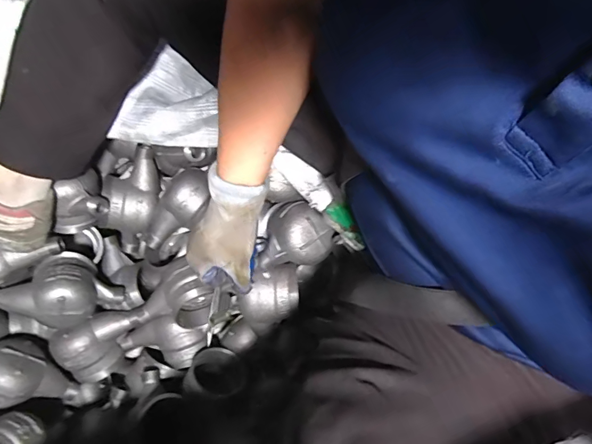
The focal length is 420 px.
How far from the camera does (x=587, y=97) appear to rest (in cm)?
14.7

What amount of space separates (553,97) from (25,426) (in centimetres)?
59.8

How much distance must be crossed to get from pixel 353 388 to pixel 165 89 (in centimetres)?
40.0

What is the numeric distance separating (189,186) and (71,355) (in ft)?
0.898

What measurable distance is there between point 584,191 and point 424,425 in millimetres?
201

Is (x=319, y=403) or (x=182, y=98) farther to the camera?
(x=182, y=98)

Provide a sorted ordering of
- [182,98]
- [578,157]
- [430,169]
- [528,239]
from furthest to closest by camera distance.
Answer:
[182,98]
[430,169]
[528,239]
[578,157]

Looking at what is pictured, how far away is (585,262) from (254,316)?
17.36 inches

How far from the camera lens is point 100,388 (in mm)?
614

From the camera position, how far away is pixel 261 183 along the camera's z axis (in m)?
0.399

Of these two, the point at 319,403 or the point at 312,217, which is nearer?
the point at 319,403

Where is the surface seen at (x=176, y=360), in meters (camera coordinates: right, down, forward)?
(-0.171, 0.199, 0.603)

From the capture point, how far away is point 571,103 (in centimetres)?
15.1

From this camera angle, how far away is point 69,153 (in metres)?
0.483

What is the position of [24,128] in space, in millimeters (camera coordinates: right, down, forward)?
(-281, -97, 436)

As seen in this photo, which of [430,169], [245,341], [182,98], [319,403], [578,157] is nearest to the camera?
[578,157]

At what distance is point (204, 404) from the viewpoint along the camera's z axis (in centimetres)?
55.2

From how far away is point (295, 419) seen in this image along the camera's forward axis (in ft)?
0.999

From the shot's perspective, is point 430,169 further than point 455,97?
Yes

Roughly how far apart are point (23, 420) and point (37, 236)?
218 mm

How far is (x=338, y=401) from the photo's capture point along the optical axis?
0.307 meters

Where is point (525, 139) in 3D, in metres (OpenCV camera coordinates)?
(0.095, -0.034, 0.175)

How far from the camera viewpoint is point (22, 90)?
16.95 inches
